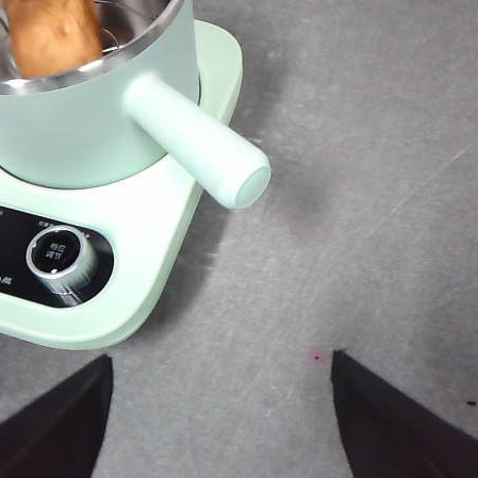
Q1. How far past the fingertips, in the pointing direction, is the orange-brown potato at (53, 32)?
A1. 18.3 cm

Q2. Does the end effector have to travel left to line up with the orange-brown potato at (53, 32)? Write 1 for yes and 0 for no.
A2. 1

